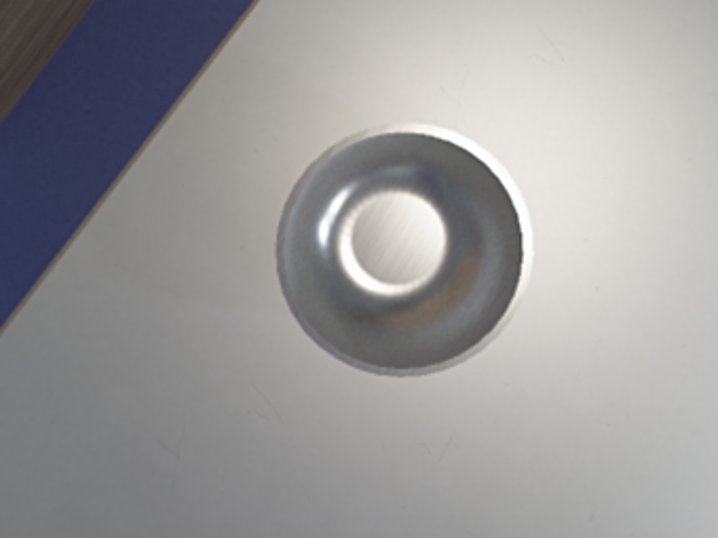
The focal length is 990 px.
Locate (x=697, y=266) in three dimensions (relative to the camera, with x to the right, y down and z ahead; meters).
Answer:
(0.131, -0.001, 0.391)

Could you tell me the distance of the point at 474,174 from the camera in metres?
0.363

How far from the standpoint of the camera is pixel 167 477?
396 millimetres

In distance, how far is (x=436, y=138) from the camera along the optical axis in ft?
1.148

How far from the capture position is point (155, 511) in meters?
0.398

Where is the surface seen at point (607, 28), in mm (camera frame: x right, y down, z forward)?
(94, -91, 372)

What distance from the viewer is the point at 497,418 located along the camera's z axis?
39.8 cm

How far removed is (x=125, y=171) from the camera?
37.3cm

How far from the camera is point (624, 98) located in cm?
37.7

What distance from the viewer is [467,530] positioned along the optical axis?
1.334ft

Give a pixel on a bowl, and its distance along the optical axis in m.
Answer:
(404, 250), 0.379 m
